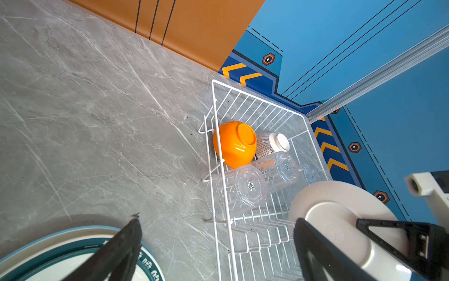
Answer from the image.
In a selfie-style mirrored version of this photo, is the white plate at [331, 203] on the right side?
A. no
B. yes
A
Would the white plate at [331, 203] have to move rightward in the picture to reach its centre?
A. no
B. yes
A
